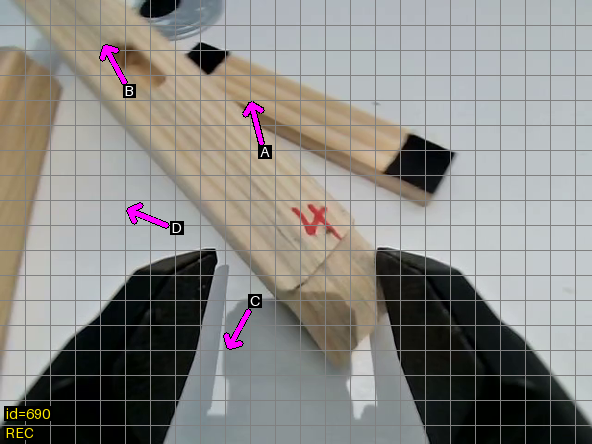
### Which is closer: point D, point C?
point C

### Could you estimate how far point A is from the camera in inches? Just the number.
5.2

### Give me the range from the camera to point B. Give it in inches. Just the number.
5.0

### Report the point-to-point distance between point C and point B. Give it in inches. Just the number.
5.6

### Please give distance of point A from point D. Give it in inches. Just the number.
2.9

